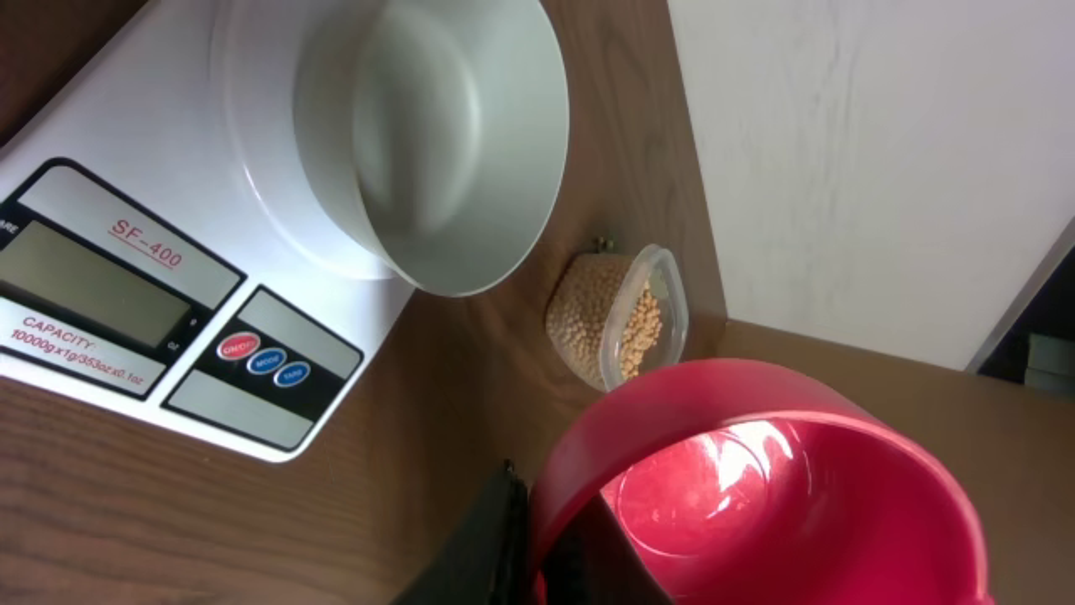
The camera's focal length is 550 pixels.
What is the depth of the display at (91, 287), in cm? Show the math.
Physical span ≈ 1.9 cm
Edge pixels: (78, 314), (106, 259)
Span in the image = sqrt((106 - 78)^2 + (314 - 259)^2) = 62 px
Distance from the camera = focal length * physical span / span in the image = 550 * 1.9 / 62 = 16.9 cm
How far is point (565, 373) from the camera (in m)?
0.51
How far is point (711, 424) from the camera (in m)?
0.08
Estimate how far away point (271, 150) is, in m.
0.18
